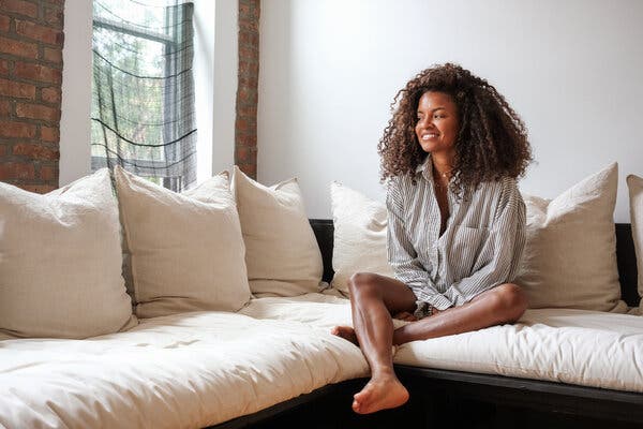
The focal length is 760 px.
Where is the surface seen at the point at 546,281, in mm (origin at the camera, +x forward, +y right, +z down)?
(2814, 827, 247)

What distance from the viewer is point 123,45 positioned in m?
3.68

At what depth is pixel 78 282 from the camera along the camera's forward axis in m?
2.22

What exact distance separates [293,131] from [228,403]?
102 inches

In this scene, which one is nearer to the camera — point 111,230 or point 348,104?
point 111,230

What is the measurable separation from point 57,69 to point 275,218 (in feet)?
3.59

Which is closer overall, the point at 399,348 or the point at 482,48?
the point at 399,348

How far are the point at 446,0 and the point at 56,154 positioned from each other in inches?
75.1

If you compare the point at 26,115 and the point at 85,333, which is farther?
the point at 26,115

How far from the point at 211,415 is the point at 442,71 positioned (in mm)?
1689

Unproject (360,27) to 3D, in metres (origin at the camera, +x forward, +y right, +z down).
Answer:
(3.93, 0.20, -0.96)

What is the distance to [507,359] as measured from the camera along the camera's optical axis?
2.19m

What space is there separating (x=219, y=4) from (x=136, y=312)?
201cm

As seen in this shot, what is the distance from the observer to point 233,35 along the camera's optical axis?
411 centimetres

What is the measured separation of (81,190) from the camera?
2.44 metres

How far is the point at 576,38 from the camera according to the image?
326 cm

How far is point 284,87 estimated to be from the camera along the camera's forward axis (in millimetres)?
4234

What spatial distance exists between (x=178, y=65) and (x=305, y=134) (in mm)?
760

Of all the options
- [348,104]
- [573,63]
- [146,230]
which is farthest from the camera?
[348,104]

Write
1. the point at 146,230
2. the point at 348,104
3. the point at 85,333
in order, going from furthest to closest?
the point at 348,104 → the point at 146,230 → the point at 85,333

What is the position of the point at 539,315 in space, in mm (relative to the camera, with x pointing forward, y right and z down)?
(2582, 737, 342)

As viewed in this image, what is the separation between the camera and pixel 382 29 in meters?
3.84

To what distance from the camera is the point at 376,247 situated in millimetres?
3217
